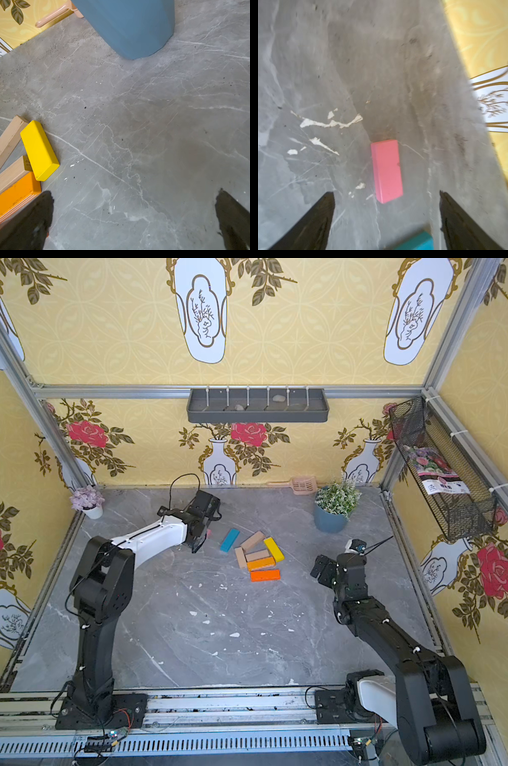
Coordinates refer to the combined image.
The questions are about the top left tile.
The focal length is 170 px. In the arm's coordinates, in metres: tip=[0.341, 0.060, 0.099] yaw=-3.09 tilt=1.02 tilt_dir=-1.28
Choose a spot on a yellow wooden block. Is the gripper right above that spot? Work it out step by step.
Yellow wooden block: at (39, 149)
Spot straight below the gripper: (164, 203)
Gap right in the picture: about -0.174 m
Gap up in the picture: about 0.064 m
Picture right, in the arm's axes = (cos(yaw), sin(yaw)) = (cos(-3.09), sin(-3.09)) = (-0.999, -0.052)
Picture up, in the arm's axes = (-sin(yaw), cos(yaw)) = (0.052, -0.999)
Move = gap right * picture right + gap up * picture up = -0.174 * (-0.999, -0.052) + 0.064 * (0.052, -0.999) = (0.177, -0.055) m
New position = tip + move = (0.341, 0.060) + (0.177, -0.055) = (0.518, 0.005) m
Distance to move = sqrt(0.177^2 + (-0.055)^2) = 0.185 m
Lined up (within 0.02 m)? 0.185 >= 0.02, so no
